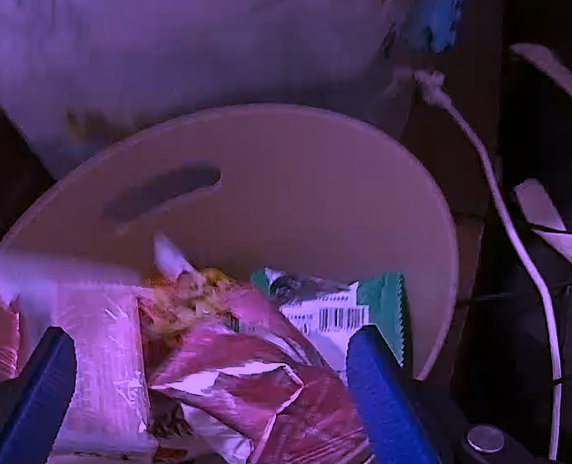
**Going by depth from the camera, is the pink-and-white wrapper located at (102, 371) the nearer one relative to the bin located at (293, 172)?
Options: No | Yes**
Yes

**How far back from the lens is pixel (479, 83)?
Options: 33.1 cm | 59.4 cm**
59.4 cm

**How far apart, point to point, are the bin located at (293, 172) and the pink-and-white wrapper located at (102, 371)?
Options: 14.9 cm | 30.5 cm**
14.9 cm

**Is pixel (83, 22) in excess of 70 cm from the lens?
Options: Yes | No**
No

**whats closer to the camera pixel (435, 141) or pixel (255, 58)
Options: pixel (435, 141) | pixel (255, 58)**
pixel (255, 58)

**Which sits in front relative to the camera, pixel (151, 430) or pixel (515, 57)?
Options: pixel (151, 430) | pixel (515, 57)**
pixel (151, 430)

